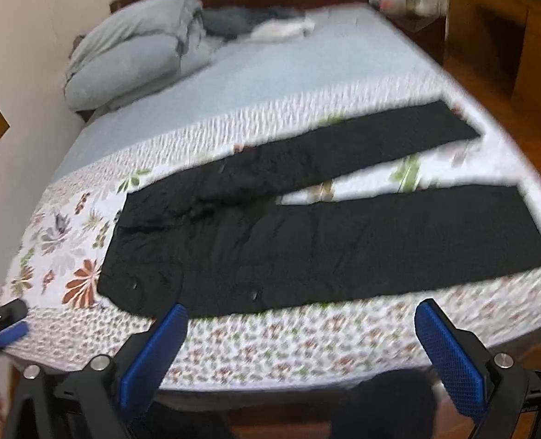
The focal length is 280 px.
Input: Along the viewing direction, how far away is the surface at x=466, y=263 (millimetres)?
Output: Approx. 378 millimetres
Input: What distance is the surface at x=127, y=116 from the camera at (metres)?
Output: Approx. 1.192 metres
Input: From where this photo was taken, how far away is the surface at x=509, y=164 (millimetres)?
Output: Approx. 458 millimetres
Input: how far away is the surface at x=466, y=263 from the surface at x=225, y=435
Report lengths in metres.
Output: Approx. 0.754 metres
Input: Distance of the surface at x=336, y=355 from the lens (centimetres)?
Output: Approx. 38.3 centimetres
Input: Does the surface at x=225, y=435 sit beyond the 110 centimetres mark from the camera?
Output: Nope
